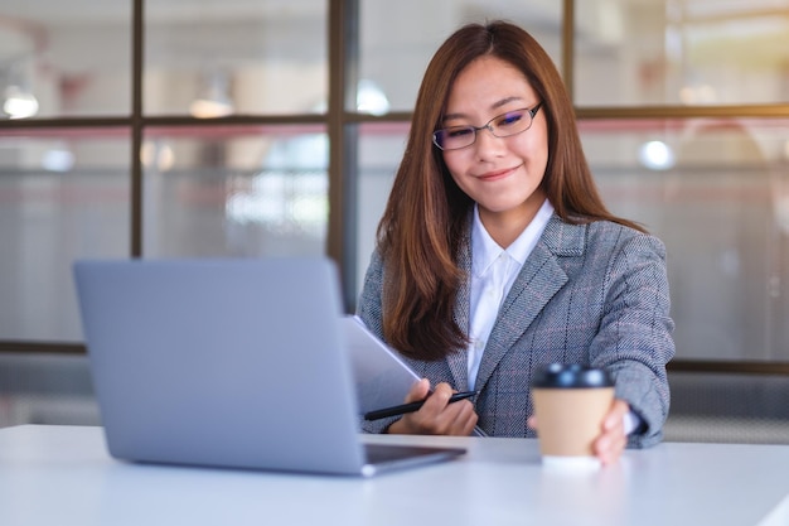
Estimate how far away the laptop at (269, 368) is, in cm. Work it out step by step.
Endpoints: (109, 449), (464, 449)
Actual size: about 33.1 cm
Size in pixels = 464 - 109 = 355 px
Focal length: about 1660 px
Distance = focal length * actual size / size in pixels = 1660 * 33.1 / 355 = 154.8 cm
